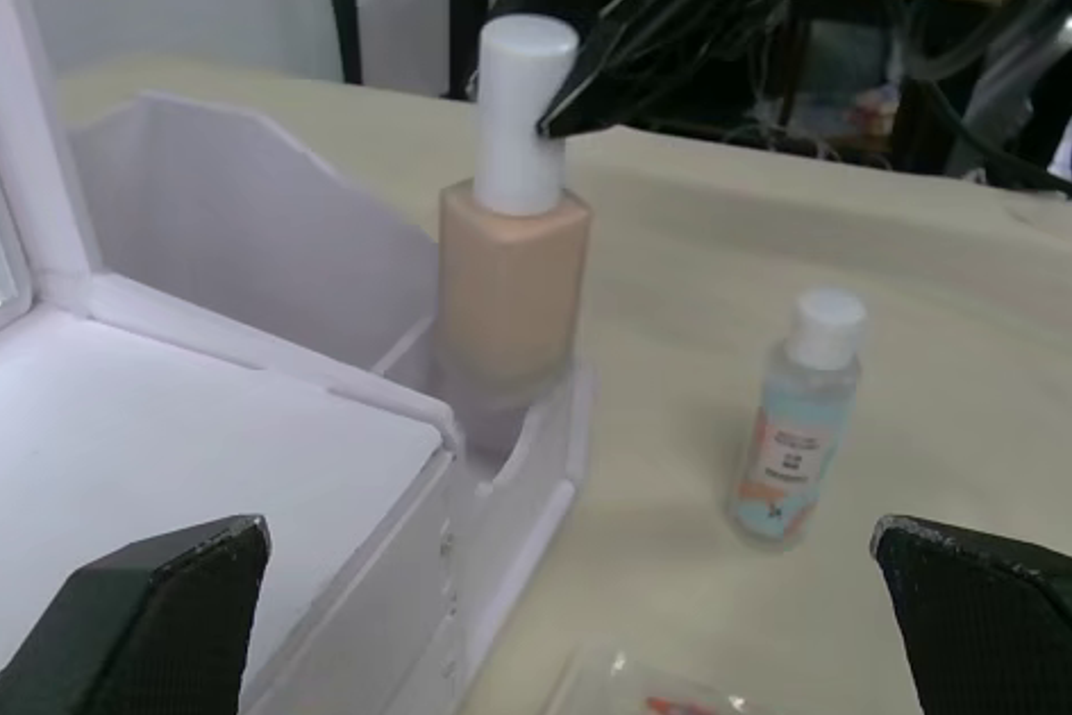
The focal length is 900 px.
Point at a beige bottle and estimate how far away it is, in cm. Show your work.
Location: (516, 230)
Edge pixels: (505, 406), (525, 16)
Apparent span = √((525 - 505)² + (406 - 16)²) = 391 px
True span ≈ 11.9 cm
Distance = focal length · true span / apparent span = 900 · 11.9 / 391 = 27.4 cm
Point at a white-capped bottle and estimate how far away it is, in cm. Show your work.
Location: (814, 371)
Edge pixels: (761, 403), (843, 427)
Apparent span = √((843 - 761)² + (427 - 403)²) = 85 px
True span ≈ 3.0 cm
Distance = focal length · true span / apparent span = 900 · 3.0 / 85 = 31.8 cm
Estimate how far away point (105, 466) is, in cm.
20.6
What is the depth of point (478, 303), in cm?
28.1
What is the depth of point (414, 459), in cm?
20.9
